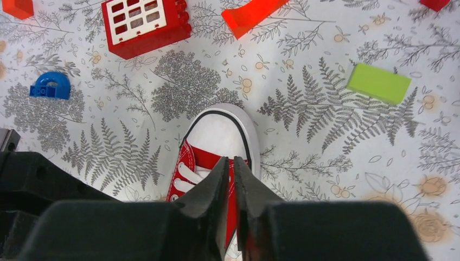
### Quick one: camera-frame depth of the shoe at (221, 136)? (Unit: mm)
229 millimeters

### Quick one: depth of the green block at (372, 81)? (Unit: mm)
229 millimeters

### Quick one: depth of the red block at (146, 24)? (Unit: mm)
269 millimeters

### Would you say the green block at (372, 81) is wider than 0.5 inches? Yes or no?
yes

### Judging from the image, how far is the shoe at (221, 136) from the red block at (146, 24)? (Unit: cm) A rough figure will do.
16 centimeters

